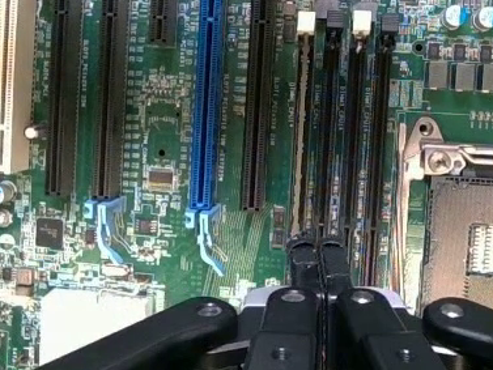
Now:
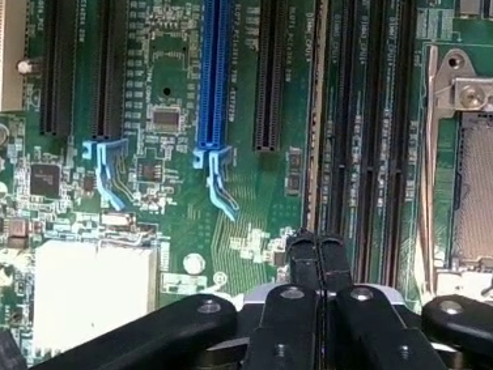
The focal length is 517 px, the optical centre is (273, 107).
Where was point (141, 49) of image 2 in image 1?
[138, 114]
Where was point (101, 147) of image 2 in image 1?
[101, 207]
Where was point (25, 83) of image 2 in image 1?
[31, 144]
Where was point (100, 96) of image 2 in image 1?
[100, 159]
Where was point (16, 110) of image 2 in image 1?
[23, 170]
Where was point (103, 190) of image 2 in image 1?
[104, 247]
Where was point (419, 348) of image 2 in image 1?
on the gripper
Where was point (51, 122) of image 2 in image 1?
[55, 182]
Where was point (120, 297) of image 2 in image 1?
hidden
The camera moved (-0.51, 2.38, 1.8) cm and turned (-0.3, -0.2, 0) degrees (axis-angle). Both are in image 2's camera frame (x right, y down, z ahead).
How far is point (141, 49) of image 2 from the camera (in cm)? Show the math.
Match in image 1: (138, 114)
Lens distortion: small
Without the rotation = (138, 114) rotated by (0.3, 0.2, 0) degrees = (140, 111)
Shift in y = 111 − 49 = 62 px
Pixels from centre = 111 − 107 = 4 px
Depth = (focal length × move down − pixels from centre × move ahead) ÷ shift = (517 × 2.38 − 4 × 1.8) ÷ 62 = (1230.46 − 7.2) ÷ 62 = 1223.26 ÷ 62 = 19.7 cm
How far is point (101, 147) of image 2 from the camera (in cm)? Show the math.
Match in image 1: (101, 207)
Lens distortion: small
Without the rotation = (101, 207) rotated by (0.3, 0.2, 0) degrees = (103, 204)
Shift in y = 204 − 147 = 57 px
Pixels from centre = 204 − 107 = 97 px
Depth = (focal length × move down − pixels from centre × move ahead) ÷ shift = (517 × 2.38 − 97 × 1.8) ÷ 57 = (1230.46 − 174.6) ÷ 57 = 1055.86 ÷ 57 = 18.5 cm
